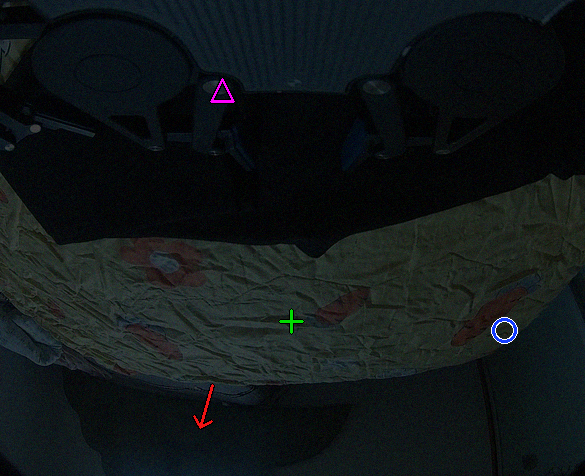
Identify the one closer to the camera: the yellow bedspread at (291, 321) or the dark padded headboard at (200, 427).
the yellow bedspread
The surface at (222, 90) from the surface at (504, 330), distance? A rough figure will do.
approx. 0.61m
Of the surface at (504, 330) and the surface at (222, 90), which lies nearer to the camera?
the surface at (222, 90)
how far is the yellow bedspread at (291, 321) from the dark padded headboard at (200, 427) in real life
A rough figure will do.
approx. 1.29m
